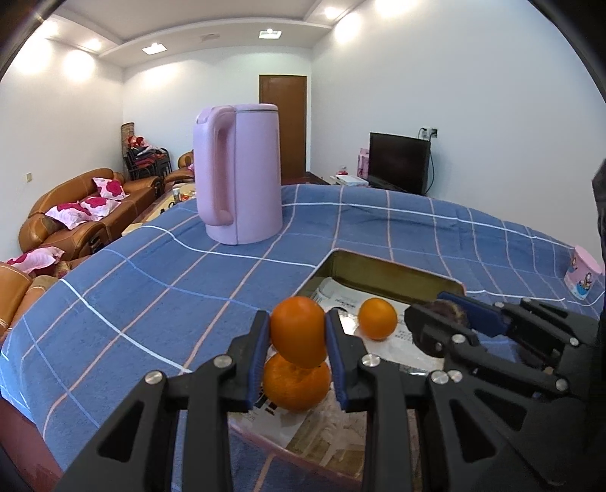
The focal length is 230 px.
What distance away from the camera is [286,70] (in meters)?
3.160

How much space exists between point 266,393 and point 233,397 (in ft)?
0.262

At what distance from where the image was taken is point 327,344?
0.341ft

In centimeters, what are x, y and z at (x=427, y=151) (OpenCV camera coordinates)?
(90.1, -73.4, 128.1)

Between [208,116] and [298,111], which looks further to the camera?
[298,111]

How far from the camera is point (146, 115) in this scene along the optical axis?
2.888 meters

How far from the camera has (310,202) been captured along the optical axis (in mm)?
433

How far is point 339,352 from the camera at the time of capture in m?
0.085

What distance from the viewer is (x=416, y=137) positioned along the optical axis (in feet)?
4.926

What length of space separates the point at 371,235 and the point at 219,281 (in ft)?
0.826

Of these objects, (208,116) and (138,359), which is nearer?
(138,359)

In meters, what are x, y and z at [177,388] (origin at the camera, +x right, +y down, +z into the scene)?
(-0.042, 0.046, 0.066)

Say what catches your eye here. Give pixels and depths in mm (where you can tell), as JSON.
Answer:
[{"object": "blue checked tablecloth", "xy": [152, 273], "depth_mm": 267}, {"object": "tall pink kettle", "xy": [242, 174], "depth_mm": 305}, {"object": "small pink cup", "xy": [583, 271]}, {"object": "pink tin tray", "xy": [394, 270], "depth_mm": 225}]

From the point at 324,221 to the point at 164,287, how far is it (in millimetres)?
286

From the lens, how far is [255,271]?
0.935 ft

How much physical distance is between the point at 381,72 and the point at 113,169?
4006 mm

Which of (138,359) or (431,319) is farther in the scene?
(138,359)

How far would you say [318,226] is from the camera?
15.98 inches
